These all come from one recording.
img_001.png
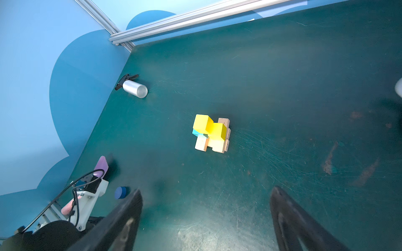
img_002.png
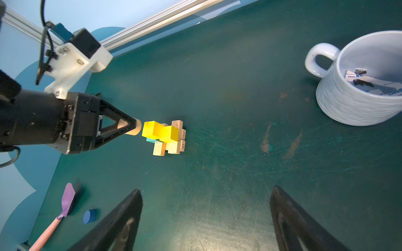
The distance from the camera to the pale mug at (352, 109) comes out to 8 inches.
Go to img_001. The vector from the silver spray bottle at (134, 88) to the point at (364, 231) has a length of 25 inches.
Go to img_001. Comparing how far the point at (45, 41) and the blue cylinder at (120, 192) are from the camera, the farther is the point at (45, 41).
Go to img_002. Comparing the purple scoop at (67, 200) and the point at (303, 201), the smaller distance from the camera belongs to the point at (303, 201).
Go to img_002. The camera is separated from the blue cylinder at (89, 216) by 15 inches.
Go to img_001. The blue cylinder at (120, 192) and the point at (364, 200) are 21 inches apart.
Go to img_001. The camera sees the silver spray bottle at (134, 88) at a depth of 20 inches.
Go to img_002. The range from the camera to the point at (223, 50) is 16 inches.
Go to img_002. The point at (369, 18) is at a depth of 11 inches.
